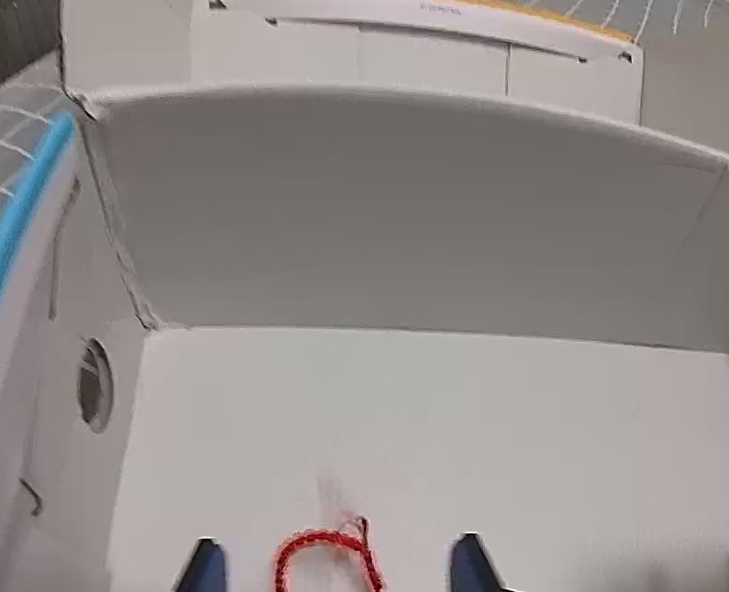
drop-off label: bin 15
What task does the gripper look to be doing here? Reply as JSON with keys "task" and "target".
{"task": "likely picking up or placing an item in a box", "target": "red beaded or braided loop"}

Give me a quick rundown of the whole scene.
The camera looks down into an open white box with a red beaded or braided loop on its floor. Two dark gripper tips show at the bottom edge, one on either side of the loop. The box's left wall has a round hole, and a grey surface with white lines shows outside the box.

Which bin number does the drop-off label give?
The drop-off label gives bin 15.

What's the depth to the cardboard box at (431, 247)? Report lengths in millimeters. Number only.
223

please estimate depth for the spot at (394, 544)
Report lengths in millimeters. Number only.
194

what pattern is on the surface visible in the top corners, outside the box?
Thin white lines on grey

Compare the spot at (472, 365) with the spot at (718, 135): which one is closer to the camera?
spot at (472, 365)

